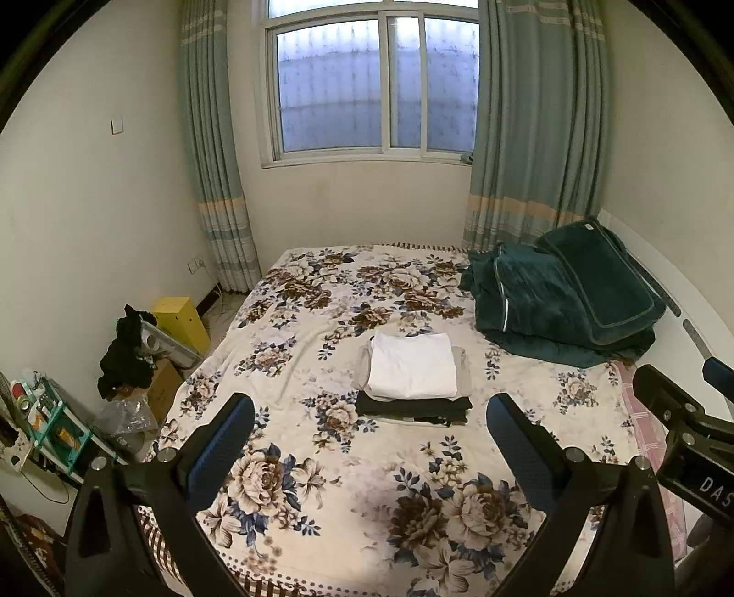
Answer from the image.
Report the depth value at pixel (286, 220).
Answer:
1.83 m
Depth to pixel (506, 211), please.
Answer:
1.51 m
How far does pixel (343, 335) sit from pixel (506, 211)?
Answer:
1.27 m
I need to know which is nearer the camera, pixel (343, 335) or pixel (421, 491).
Answer:
Pixel (421, 491)
If I'm looking through this camera, how far away is pixel (454, 305)?
Answer:
1.17 m
Estimate depth: pixel (438, 150).
Answer:
1.53 m
